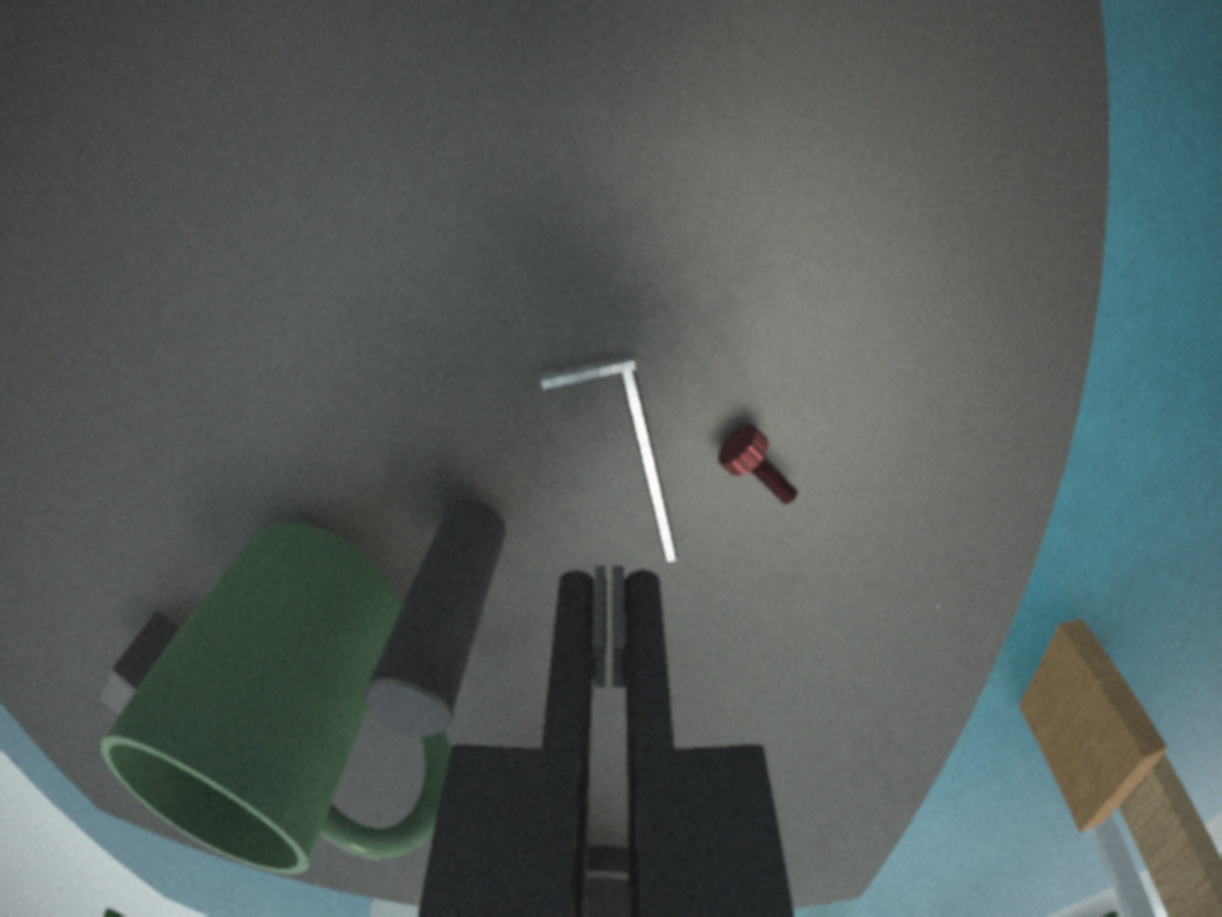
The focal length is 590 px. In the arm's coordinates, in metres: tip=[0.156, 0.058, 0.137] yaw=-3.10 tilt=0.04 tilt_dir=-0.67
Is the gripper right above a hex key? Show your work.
Hex key: at (638, 426)
Spot straight below the gripper: (617, 446)
Error right in the image ~ 0.005 m
Error up in the image ~ 0.009 m
Image right, in the arm's axes = (cos(yaw), sin(yaw)) = (cos(-3.10), sin(-3.10)) = (-0.999, -0.042)
Image up, in the arm's axes = (-sin(yaw), cos(yaw)) = (0.042, -0.999)
Move = error right * image right + error up * image up = 0.005 * (-0.999, -0.042) + 0.009 * (0.042, -0.999) = (-0.005, -0.009) m
Goal = tip + move = (0.156, 0.058) + (-0.005, -0.009) = (0.151, 0.049) m
Distance to move = sqrt((-0.005)**2 + (-0.009)**2) = 0.010 m
Lined up (within 0.02 m)? 0.010 < 0.02, so yes
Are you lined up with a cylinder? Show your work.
Cylinder: at (438, 623)
Spot straight below the gripper: (617, 446)
Error right in the image ~ -0.041 m
Error up in the image ~ -0.018 m
Image right, in the arm's axes = (cos(yaw), sin(yaw)) = (cos(-3.10), sin(-3.10)) = (-0.999, -0.042)
Image up, in the arm's axes = (-sin(yaw), cos(yaw)) = (0.042, -0.999)
Move = error right * image right + error up * image up = -0.041 * (-0.999, -0.042) + (-0.018) * (0.042, -0.999) = (0.040, 0.020) m
Goal = tip + move = (0.156, 0.058) + (0.040, 0.020) = (0.196, 0.078) m
Distance to move = sqrt(0.040**2 + 0.020**2) = 0.045 m
Lined up (within 0.02 m)? 0.045 >= 0.02, so no
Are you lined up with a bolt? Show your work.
Bolt: at (749, 455)
Spot straight below the gripper: (617, 446)
Error right in the image ~ 0.034 m
Error up in the image ~ 0.006 m
Image right, in the arm's axes = (cos(yaw), sin(yaw)) = (cos(-3.10), sin(-3.10)) = (-0.999, -0.042)
Image up, in the arm's axes = (-sin(yaw), cos(yaw)) = (0.042, -0.999)
Move = error right * image right + error up * image up = 0.034 * (-0.999, -0.042) + 0.006 * (0.042, -0.999) = (-0.034, -0.007) m
Goal = tip + move = (0.156, 0.058) + (-0.034, -0.007) = (0.122, 0.051) m
Distance to move = sqrt((-0.034)**2 + (-0.007)**2) = 0.035 m
Lined up (within 0.02 m)? 0.035 >= 0.02, so no
